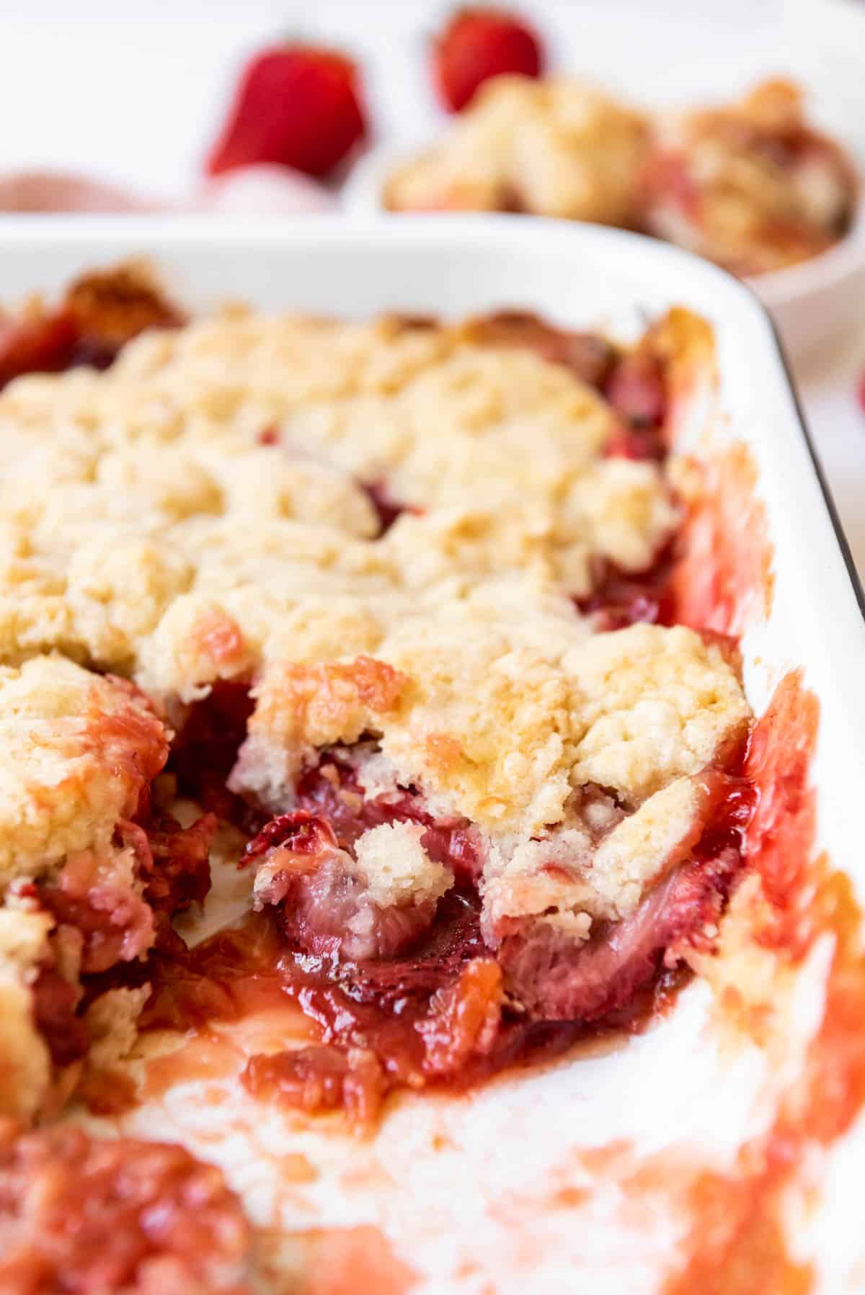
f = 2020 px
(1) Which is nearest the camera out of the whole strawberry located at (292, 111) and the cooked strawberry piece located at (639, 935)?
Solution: cooked strawberry piece
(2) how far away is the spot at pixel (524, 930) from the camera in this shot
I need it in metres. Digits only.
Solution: 0.230
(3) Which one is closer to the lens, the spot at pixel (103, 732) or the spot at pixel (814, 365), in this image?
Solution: spot at pixel (103, 732)
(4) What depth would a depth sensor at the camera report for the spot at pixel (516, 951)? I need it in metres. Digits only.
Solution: 0.231
